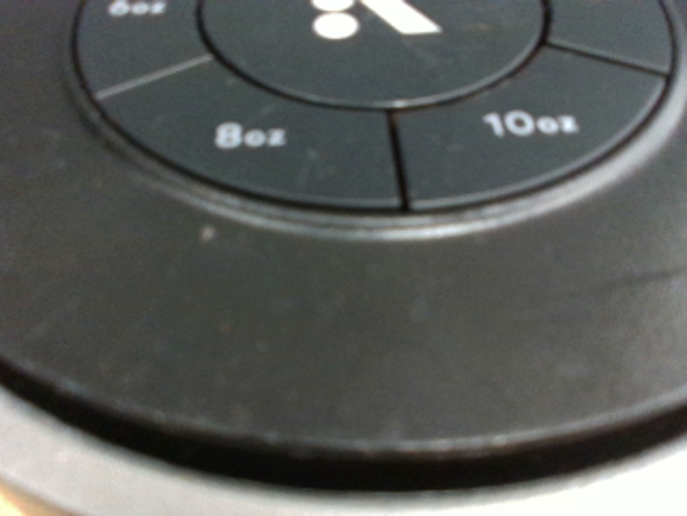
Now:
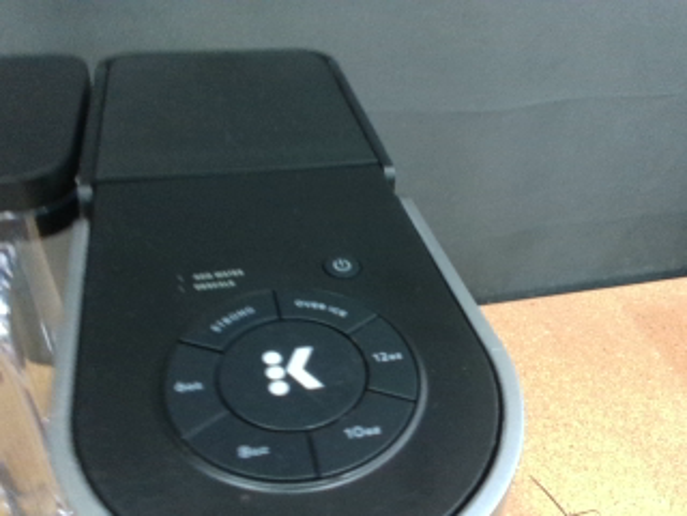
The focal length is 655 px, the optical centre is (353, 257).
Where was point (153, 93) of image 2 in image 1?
out of view
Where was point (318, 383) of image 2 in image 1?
[430, 25]
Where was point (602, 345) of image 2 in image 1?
out of view
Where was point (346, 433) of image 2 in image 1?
[489, 123]
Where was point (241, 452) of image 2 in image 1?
[223, 137]
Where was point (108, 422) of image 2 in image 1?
out of view
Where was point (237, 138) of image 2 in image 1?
out of view
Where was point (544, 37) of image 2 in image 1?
out of view
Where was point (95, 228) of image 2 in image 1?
out of view
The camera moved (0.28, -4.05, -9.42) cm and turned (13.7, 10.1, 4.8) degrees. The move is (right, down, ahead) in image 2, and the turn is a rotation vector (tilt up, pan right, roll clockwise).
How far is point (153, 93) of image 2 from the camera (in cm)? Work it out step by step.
Same point in image 1: out of view, so can't triangulate
Depth ≈ 30.2 cm
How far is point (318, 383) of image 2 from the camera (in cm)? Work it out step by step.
Same point in image 1: (430, 25)
Lens distortion: small
Without the rotation = (430, 25) rotated by (-13.7, -10.1, -4.8) degrees = (301, 190)
Shift in y = 190 - 383 = -193 px
Pixels from centre = 190 - 257 = -67 px
Depth = (focal length × move down - pixels from centre × move ahead) / shift = (655 × (-4.05) - (-67) × (-9.42)) / (-193) = (-2652.75 - 631.14) / (-193) = -3283.89 / (-193) = 17.0 cm
